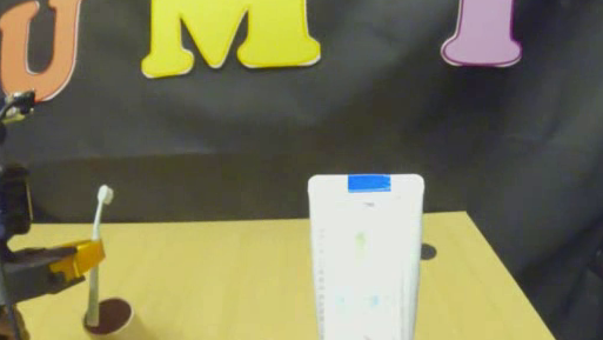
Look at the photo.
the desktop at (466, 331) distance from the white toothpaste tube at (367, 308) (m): 0.43
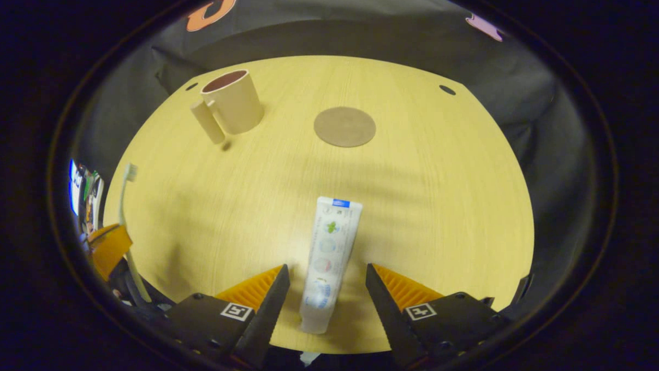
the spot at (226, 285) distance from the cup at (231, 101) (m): 0.25
